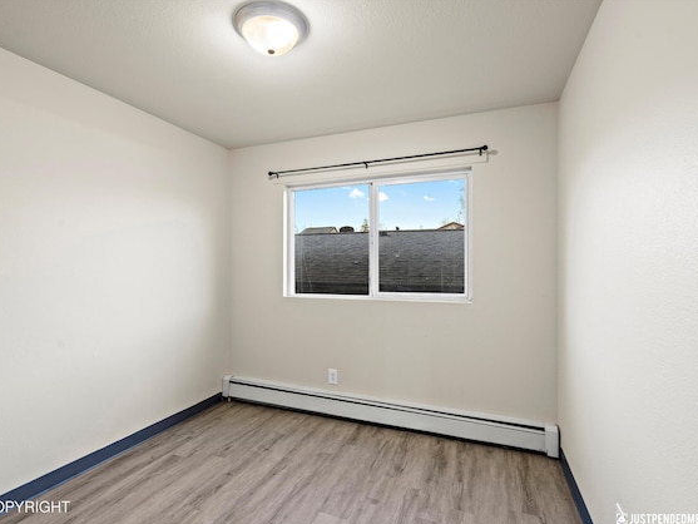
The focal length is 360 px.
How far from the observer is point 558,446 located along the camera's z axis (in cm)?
250

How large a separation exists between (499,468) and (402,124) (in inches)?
103

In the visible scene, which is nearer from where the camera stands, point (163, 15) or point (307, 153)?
point (163, 15)

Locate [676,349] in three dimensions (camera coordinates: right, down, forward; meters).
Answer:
(0.87, 0.23, 1.01)

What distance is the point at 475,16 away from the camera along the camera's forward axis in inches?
68.1

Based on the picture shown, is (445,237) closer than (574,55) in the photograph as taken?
No

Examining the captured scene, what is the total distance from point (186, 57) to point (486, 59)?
5.56ft

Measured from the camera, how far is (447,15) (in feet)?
5.63

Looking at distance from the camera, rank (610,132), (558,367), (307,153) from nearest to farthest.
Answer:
1. (610,132)
2. (558,367)
3. (307,153)

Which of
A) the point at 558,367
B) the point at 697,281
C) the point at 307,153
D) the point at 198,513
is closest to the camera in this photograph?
the point at 697,281

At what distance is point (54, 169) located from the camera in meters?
2.12

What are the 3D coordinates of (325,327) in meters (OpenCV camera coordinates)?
(-0.22, 0.59, 3.25)

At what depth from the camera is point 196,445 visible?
2606mm

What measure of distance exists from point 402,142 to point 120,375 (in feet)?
9.12

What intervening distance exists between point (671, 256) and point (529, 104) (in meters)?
2.02

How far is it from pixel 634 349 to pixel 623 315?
0.15 meters

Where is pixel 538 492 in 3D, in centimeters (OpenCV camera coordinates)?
(109, 133, 214)

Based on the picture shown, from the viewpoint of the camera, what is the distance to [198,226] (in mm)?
3251

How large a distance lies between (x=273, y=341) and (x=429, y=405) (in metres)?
1.51

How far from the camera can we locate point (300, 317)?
11.0 feet

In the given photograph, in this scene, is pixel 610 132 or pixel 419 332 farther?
pixel 419 332

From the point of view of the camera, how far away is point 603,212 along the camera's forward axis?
5.24 ft

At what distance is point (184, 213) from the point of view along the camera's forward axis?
3096mm
